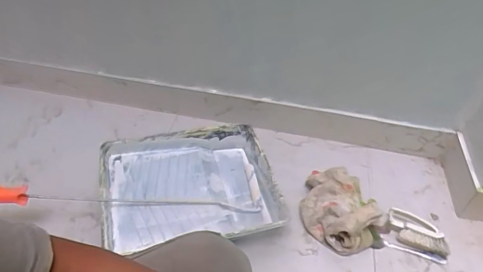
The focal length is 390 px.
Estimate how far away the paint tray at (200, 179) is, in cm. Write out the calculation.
Opposite edges: (101, 228), (284, 201)
Physical span ≈ 38.3 cm
Span in the image = √((284 − 101)² + (228 − 201)²) = 185 px
Distance from the camera = focal length × physical span ÷ span in the image = 390 × 38.3 ÷ 185 = 80.7 cm
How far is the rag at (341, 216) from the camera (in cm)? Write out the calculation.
Opposite edges: (342, 166), (342, 255)
Physical span ≈ 18.2 cm
Span in the image = 255 − 166 = 89 px
Distance from the camera = focal length × physical span ÷ span in the image = 390 × 18.2 ÷ 89 = 79.8 cm
